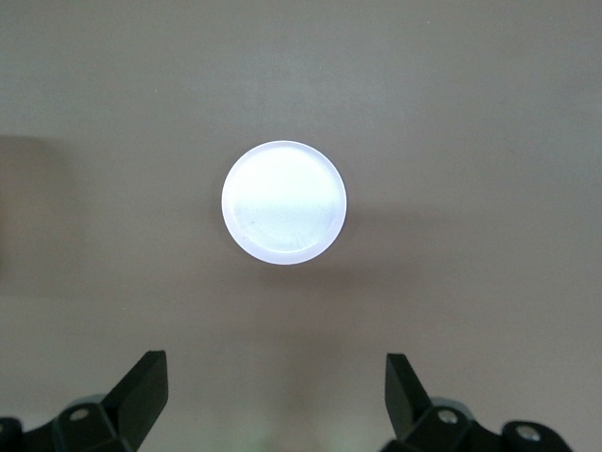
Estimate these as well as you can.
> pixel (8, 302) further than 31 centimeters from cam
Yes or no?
Yes
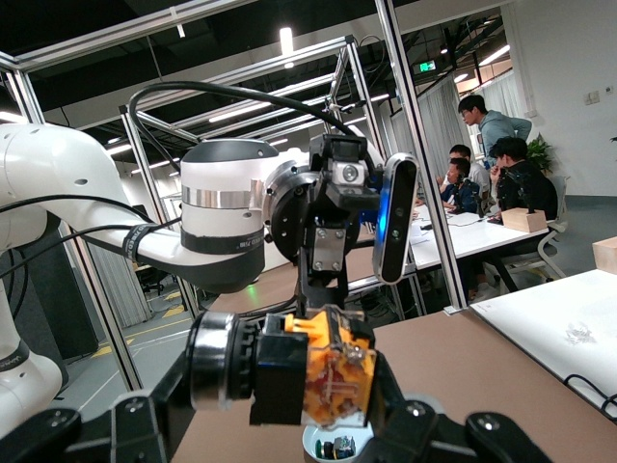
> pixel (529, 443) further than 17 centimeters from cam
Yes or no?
No
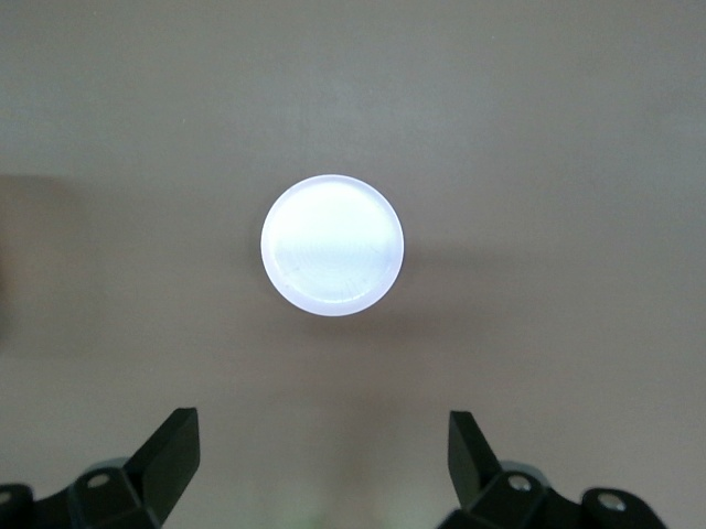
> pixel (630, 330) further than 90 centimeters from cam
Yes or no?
No
